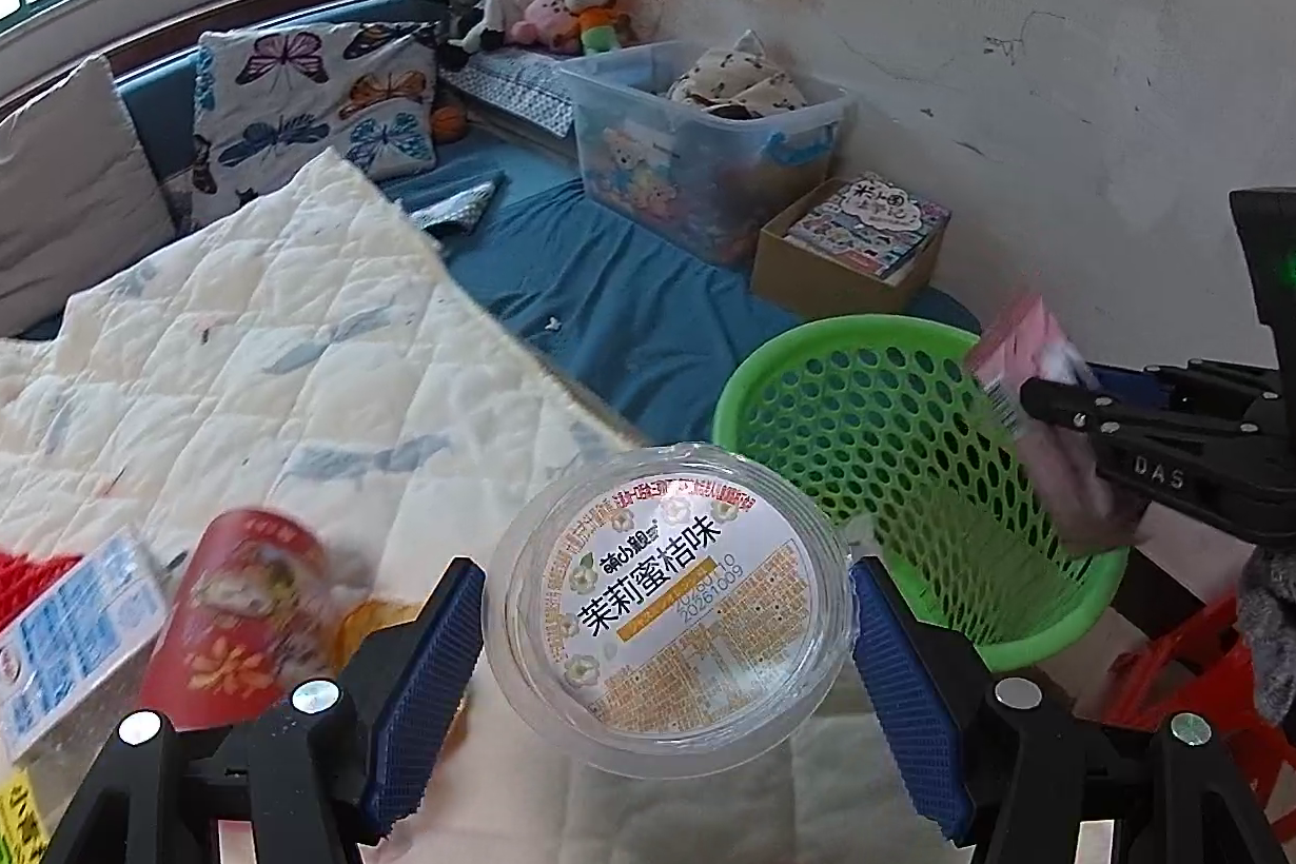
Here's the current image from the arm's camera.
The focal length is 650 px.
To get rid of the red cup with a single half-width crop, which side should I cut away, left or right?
left
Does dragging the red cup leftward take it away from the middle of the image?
yes
